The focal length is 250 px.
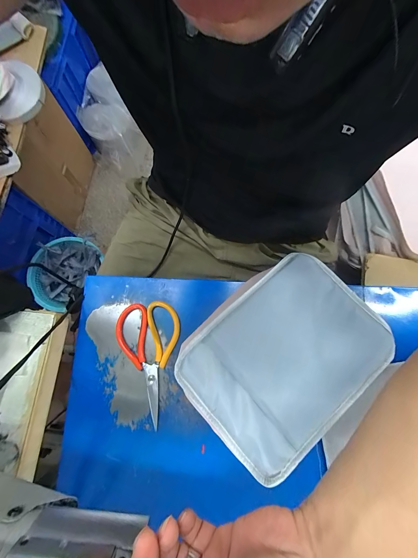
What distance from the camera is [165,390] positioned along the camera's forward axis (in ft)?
1.326

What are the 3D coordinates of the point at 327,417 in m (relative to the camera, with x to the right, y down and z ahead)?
(0.181, 0.211, 0.376)

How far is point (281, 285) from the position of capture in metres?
0.430

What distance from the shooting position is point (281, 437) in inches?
14.63

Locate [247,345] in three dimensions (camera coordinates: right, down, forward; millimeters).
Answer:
(63, 110, 407)

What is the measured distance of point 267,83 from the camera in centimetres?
19.3

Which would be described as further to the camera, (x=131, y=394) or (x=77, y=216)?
(x=77, y=216)

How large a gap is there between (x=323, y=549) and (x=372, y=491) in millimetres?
46

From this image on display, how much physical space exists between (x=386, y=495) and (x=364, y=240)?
534 millimetres

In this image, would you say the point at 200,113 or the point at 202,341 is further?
the point at 202,341

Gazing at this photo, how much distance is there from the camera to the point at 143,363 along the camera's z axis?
1.325 feet

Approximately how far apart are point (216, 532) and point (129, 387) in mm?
250

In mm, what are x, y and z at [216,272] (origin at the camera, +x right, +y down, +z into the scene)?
(16, -15, 549)

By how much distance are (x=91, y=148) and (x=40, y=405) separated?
1.209 metres

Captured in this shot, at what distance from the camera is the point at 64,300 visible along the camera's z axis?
3.011 feet

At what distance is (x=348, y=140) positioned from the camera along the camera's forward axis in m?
0.215

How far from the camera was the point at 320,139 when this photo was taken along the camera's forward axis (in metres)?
0.224

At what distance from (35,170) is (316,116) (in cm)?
97.2

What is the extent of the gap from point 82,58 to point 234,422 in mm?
1439

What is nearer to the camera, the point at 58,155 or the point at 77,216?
the point at 58,155

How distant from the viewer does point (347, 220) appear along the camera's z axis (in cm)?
60.3

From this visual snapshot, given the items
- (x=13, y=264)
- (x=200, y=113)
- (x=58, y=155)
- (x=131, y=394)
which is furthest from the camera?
(x=58, y=155)

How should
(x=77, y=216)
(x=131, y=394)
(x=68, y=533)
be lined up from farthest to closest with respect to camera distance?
(x=77, y=216) → (x=131, y=394) → (x=68, y=533)
